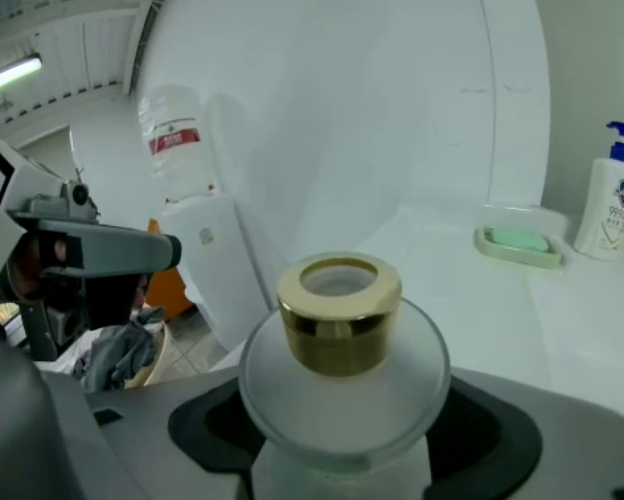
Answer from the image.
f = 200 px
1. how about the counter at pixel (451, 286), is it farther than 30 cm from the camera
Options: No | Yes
No
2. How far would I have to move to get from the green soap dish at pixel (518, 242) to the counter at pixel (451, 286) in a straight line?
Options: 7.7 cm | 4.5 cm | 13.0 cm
13.0 cm
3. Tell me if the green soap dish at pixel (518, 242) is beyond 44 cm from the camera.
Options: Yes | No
No
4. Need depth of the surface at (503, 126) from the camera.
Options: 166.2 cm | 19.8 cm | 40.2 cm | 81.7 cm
19.8 cm
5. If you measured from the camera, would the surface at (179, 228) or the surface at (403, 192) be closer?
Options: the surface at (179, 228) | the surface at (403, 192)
the surface at (403, 192)
